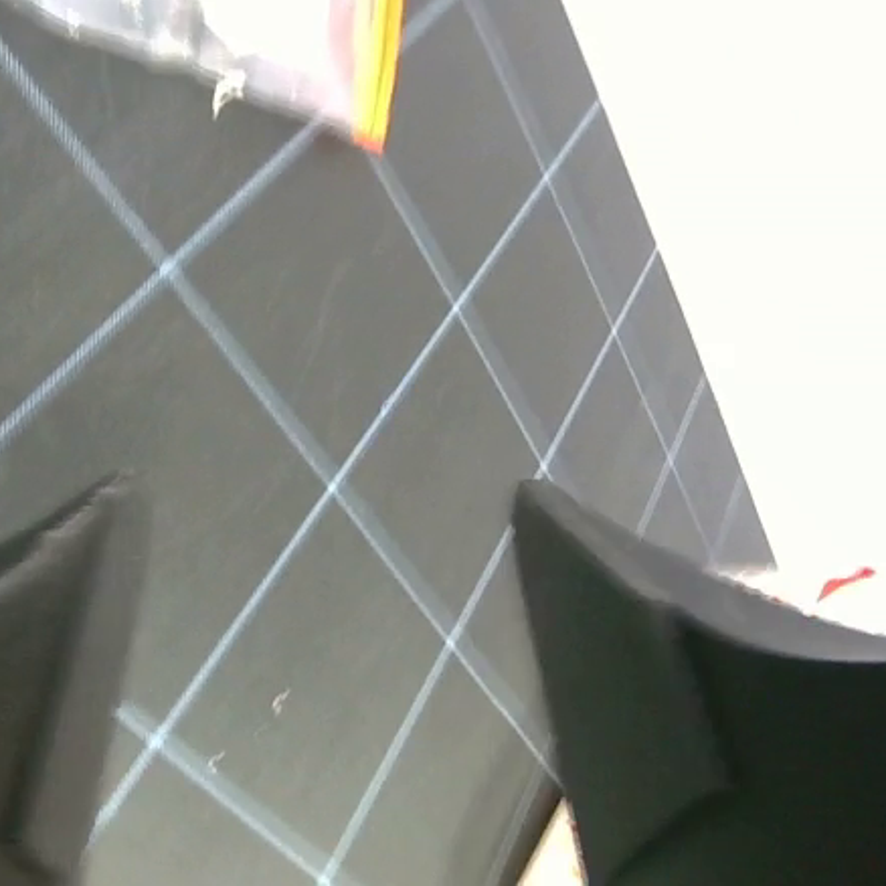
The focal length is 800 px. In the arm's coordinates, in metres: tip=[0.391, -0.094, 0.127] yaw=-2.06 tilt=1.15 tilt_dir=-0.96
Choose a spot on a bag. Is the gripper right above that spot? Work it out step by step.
Bag: pixel (280, 7)
Going straight down, the gripper lands at: (55, 488)
Error right in the image ≈ 0.066 m
Error up in the image ≈ 0.163 m
Image right, in the arm's axes = (cos(yaw), sin(yaw)) = (cos(-2.06), sin(-2.06)) = (-0.470, -0.883)
Image up, in the arm's axes = (-sin(yaw), cos(yaw)) = (0.883, -0.470)
Move = error right × image right + error up × image up = 0.066 × (-0.470, -0.883) + 0.163 × (0.883, -0.470) = (0.113, -0.135) m
Target = tip + move = (0.391, -0.094) + (0.113, -0.135) = (0.504, -0.229) m
Distance to move = √(0.113² + (-0.135)²) = 0.176 m
Lined up (within 0.02 m)? 0.176 ≥ 0.02, so no
